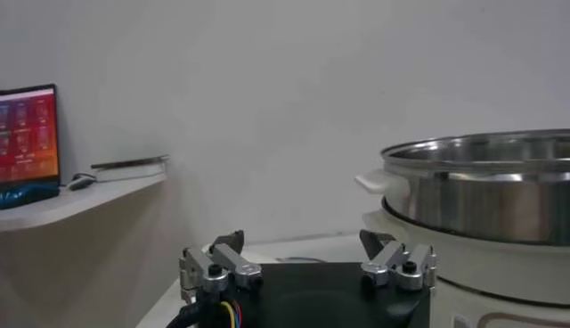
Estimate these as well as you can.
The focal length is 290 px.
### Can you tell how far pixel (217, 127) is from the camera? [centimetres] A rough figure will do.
69 cm

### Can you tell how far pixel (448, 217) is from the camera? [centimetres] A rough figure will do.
28 cm

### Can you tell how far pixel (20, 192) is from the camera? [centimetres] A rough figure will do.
47 cm

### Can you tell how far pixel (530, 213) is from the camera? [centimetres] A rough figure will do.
24 cm

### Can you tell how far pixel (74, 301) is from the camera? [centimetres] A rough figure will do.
80 cm

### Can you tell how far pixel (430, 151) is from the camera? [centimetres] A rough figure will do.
47 cm

